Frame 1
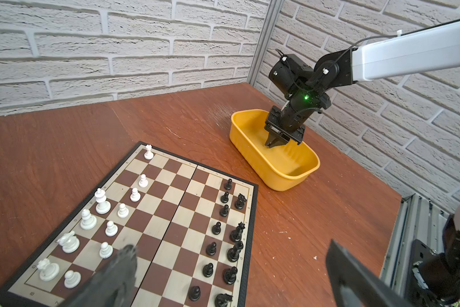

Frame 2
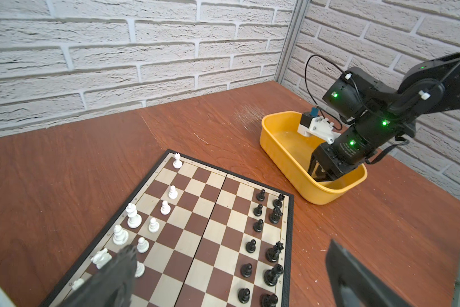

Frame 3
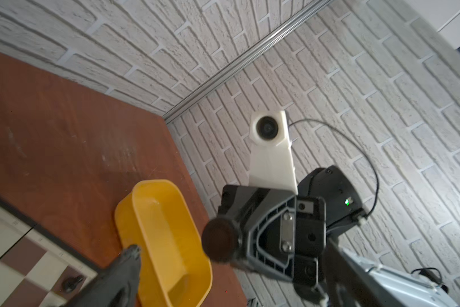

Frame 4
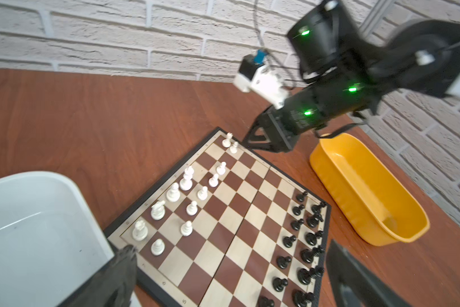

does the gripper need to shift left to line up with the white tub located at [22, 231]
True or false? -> True.
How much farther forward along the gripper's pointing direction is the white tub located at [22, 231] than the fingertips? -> 10.3 centimetres.
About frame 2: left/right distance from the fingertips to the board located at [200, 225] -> Left by 5.1 centimetres.
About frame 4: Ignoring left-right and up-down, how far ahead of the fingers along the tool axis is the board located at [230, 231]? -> 14.7 centimetres.
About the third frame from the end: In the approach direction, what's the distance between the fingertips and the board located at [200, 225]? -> 17.2 centimetres.
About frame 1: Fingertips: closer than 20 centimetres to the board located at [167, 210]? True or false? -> False.
